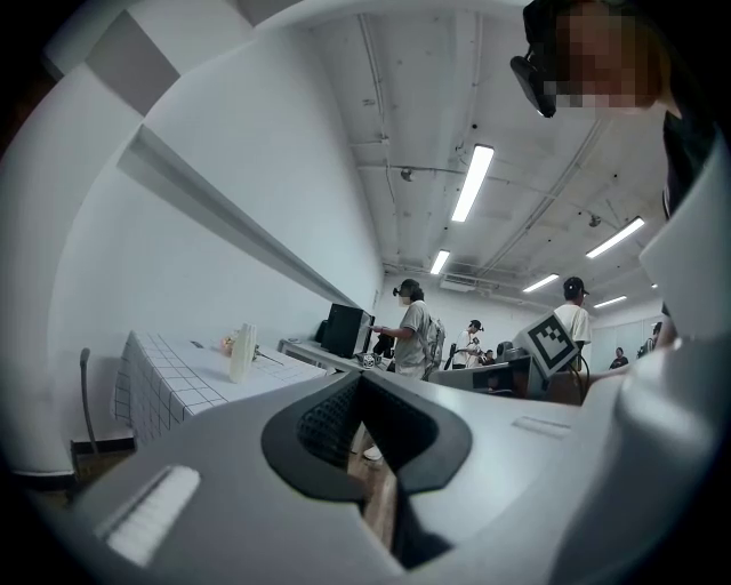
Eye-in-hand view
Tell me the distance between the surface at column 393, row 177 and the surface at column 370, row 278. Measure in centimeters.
209.0 cm.
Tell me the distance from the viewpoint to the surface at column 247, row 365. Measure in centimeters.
48.8 cm.
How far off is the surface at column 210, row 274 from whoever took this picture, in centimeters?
81.3 cm.
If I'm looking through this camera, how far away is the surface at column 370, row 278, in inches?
149.4 in.
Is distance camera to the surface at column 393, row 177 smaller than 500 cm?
Yes.
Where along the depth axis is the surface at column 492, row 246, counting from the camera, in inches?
125.8 in.
